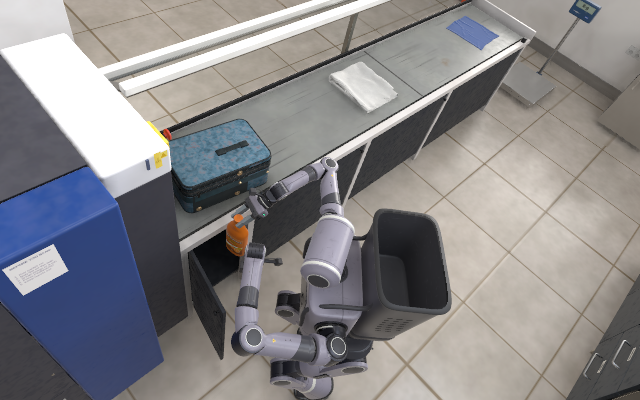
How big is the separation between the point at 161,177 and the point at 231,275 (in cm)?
135.3

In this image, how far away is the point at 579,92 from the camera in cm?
458.4

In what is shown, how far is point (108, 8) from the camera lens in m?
3.90

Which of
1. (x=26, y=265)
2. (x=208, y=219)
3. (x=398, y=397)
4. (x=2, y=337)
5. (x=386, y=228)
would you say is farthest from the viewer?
(x=398, y=397)

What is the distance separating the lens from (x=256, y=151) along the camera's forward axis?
6.462 feet

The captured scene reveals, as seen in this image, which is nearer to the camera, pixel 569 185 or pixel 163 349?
pixel 163 349

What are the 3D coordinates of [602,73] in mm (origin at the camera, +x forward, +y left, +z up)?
(4571, -2957, 1324)

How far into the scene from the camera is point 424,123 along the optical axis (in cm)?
304.6

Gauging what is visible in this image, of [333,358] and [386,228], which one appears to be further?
[386,228]

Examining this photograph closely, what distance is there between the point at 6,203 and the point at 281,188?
0.90 m

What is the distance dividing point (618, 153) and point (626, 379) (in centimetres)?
273.4

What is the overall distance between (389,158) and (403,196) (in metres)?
0.37

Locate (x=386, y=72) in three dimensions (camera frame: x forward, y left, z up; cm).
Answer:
(284.9, -43.4, 83.2)

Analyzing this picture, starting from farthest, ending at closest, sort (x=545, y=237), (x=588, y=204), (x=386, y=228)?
(x=588, y=204), (x=545, y=237), (x=386, y=228)

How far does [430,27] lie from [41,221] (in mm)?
3023

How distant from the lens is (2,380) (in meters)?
1.32

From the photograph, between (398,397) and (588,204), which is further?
(588,204)

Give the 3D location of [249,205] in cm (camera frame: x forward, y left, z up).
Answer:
(174.6, 28.2, -2.2)

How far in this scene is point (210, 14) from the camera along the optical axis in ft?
13.59

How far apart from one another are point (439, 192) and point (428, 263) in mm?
1877

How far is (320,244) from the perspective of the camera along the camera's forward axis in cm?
140.0

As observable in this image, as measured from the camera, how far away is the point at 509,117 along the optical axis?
13.402 ft

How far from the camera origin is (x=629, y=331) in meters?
2.47
